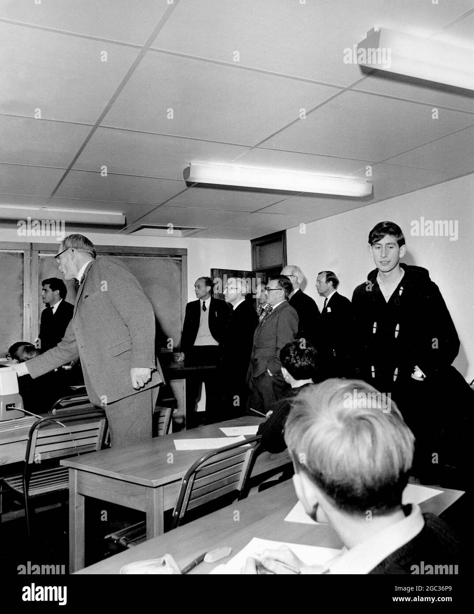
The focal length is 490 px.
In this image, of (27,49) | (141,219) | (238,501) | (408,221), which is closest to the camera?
(238,501)

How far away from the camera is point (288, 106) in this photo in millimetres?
2750

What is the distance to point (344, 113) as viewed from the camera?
2836 millimetres

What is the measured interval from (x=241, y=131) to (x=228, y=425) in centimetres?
182

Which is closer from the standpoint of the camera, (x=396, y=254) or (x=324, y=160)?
(x=396, y=254)

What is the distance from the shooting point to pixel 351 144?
3359 millimetres

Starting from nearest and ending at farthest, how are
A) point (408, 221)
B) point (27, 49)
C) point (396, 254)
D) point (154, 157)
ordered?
1. point (27, 49)
2. point (396, 254)
3. point (154, 157)
4. point (408, 221)

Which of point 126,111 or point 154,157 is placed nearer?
point 126,111

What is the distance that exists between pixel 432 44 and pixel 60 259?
2.17 m

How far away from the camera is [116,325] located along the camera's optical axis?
260 centimetres

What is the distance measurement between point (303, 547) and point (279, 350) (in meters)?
2.57

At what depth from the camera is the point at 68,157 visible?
3.50 metres

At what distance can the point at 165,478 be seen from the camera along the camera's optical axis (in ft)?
5.47

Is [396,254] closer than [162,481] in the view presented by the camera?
No

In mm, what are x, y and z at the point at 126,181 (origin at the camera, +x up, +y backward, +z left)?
(1067, -4172, 947)

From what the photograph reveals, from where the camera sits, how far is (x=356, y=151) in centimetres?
350

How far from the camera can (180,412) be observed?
15.9ft

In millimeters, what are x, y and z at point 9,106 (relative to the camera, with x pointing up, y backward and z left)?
(1078, -2635, 1228)

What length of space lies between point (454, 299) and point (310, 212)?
1843 mm

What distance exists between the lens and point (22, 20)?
1.88 meters

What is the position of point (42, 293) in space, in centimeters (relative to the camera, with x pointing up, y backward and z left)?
(18, -624, 249)

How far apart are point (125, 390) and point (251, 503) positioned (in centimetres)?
127

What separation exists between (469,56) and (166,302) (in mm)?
5240
